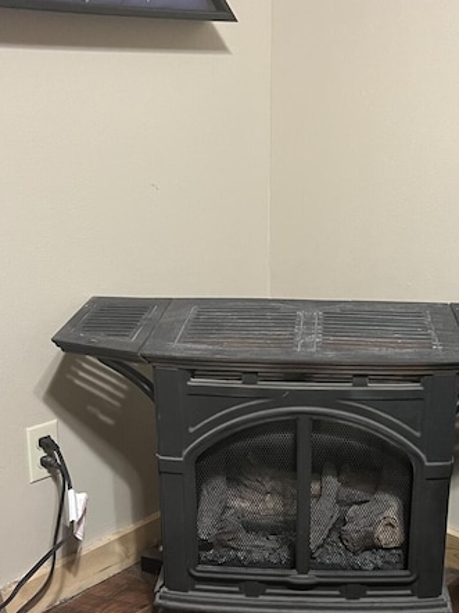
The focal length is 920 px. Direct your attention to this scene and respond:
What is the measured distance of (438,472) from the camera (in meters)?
1.49

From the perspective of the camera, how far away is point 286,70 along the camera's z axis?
203 cm

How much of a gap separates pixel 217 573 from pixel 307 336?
1.47 feet

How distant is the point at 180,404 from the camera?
59.4 inches

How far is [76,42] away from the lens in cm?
171

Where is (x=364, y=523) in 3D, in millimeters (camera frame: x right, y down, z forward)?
(235, 380, 1573)

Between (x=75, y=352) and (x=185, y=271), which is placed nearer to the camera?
(x=75, y=352)

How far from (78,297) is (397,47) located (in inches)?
30.9

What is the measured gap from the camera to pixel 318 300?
1.89 m

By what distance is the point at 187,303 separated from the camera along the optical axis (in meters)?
1.78

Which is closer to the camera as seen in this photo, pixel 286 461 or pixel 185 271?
pixel 286 461

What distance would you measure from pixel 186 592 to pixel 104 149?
831 millimetres

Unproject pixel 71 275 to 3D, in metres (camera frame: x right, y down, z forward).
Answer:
(-0.29, -0.06, 1.77)

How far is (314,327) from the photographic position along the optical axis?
161 centimetres

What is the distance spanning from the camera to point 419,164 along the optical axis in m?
1.85

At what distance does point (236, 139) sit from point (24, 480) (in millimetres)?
836

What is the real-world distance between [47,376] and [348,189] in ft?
2.42

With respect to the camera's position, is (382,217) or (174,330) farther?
(382,217)

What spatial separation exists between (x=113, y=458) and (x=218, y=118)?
2.42 ft

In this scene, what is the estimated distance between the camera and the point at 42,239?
1715mm

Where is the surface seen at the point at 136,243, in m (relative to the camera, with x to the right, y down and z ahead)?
(-0.18, -0.12, 1.87)
